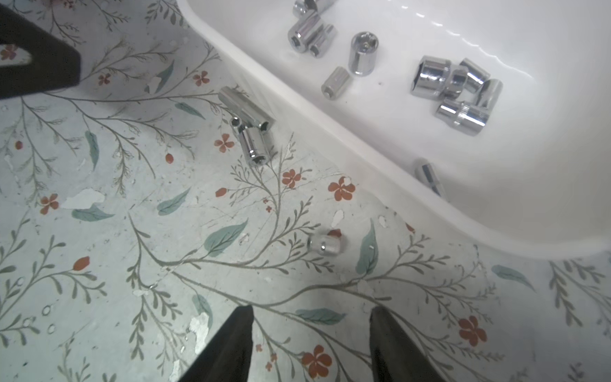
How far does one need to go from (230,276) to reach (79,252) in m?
0.108

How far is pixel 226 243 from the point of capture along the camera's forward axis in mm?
158

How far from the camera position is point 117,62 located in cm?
21.2

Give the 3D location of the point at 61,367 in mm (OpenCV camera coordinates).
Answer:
(-147, 99, 143)

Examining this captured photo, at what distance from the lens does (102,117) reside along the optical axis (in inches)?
7.68

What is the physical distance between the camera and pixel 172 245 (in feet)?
0.523

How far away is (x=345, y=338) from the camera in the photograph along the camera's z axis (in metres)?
0.137

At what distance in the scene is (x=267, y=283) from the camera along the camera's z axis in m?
0.149

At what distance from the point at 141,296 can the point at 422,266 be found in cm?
17.9

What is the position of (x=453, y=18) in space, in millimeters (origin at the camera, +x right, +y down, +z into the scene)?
(108, -118, 167)

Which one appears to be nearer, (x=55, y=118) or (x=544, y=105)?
(x=544, y=105)

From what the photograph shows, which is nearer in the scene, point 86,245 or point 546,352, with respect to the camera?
point 546,352

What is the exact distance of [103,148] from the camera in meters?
0.186

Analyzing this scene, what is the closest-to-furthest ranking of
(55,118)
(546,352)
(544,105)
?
1. (546,352)
2. (544,105)
3. (55,118)

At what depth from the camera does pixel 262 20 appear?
0.201 m

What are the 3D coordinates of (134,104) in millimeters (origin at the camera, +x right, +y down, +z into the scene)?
(-144, -68, 197)

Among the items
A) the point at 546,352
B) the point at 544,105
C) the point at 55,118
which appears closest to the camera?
the point at 546,352

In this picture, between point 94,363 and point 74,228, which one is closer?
point 94,363

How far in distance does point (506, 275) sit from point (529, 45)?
0.135 metres

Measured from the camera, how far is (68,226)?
169mm

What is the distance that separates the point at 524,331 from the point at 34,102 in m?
0.397

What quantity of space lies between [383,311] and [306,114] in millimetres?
82

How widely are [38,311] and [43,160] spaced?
0.351 ft
